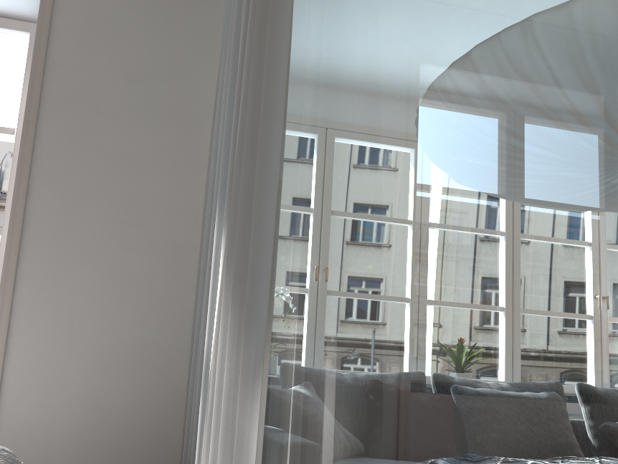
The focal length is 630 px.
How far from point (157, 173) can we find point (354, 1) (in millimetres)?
2055

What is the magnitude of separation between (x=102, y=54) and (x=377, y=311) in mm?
2667

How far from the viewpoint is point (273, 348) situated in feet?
4.83

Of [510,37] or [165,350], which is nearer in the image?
[510,37]

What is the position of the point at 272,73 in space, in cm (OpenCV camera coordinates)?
(-7, -31, 129)

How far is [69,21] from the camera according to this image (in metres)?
3.06

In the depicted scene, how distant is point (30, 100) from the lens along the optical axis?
291 centimetres

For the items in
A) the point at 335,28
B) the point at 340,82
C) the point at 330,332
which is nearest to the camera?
the point at 330,332

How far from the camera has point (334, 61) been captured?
119 cm

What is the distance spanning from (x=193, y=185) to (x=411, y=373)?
8.09 ft

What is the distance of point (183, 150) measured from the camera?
9.98ft

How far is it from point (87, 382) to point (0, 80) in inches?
1198

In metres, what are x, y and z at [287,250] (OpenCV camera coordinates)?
(-0.05, 0.04, 1.44)

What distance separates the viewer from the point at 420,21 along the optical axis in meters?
0.77

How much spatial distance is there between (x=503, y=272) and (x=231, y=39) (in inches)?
73.5

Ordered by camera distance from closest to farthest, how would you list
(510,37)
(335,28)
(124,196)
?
(510,37), (335,28), (124,196)

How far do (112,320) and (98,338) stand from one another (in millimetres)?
97

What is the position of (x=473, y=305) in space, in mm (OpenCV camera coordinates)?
(144, 65, 554)

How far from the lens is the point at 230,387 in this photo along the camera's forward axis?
1126 millimetres

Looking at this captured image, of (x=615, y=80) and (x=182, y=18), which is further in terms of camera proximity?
(x=182, y=18)

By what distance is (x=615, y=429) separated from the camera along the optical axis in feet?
1.20

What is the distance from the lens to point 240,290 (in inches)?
46.2

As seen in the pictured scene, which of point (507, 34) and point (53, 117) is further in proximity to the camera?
point (53, 117)
